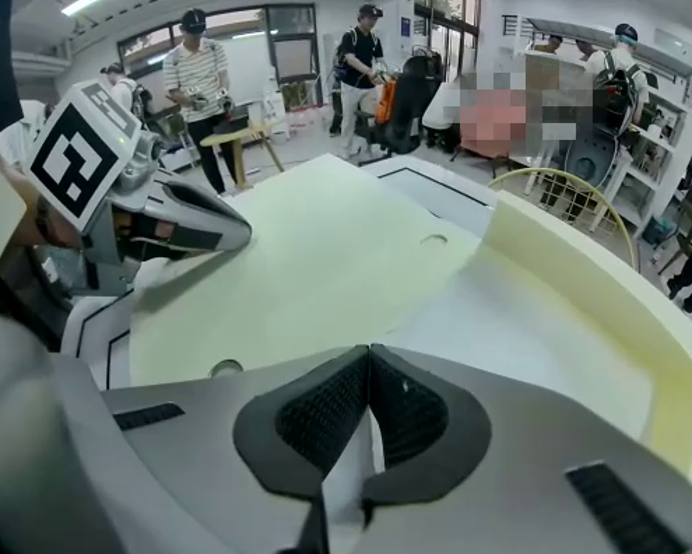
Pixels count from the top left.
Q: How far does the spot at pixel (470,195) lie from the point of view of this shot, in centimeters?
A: Approximately 25.4 centimeters.
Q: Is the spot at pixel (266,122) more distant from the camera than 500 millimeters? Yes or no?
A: Yes.
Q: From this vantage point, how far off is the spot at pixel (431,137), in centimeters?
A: Approximately 245.6 centimeters.
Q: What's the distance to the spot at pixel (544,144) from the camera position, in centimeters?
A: Approximately 110.2 centimeters.
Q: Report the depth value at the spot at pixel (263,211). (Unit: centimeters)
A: Approximately 24.7 centimeters.
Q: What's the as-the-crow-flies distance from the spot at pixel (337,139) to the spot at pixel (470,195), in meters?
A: Approximately 3.306 meters.
